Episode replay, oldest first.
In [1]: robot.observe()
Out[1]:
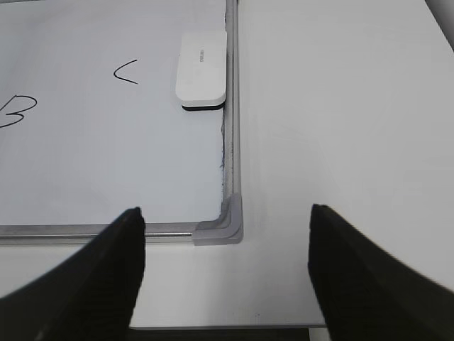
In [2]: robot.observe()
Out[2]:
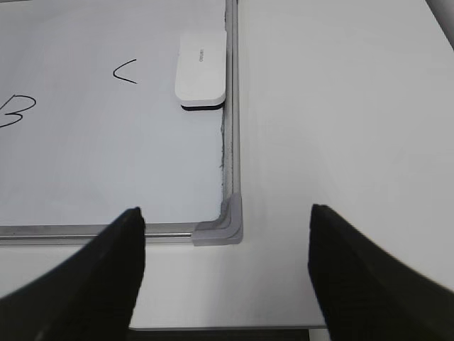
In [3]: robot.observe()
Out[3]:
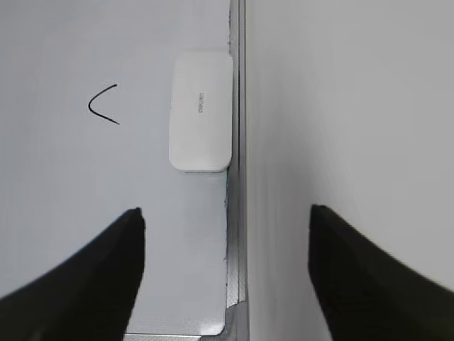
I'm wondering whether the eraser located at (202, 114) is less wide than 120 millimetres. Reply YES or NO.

YES.

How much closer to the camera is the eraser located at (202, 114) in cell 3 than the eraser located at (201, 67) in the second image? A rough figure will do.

71 millimetres.

